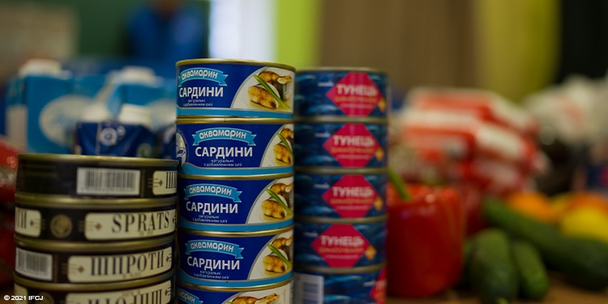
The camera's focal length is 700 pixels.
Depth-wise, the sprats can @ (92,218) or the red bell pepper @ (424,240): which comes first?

the sprats can

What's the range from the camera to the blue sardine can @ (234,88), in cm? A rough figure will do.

49 cm

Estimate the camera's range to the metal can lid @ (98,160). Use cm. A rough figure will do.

44 cm

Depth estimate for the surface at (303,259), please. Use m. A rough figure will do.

0.55 m

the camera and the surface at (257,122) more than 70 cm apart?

no

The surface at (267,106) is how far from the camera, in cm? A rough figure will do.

50 cm

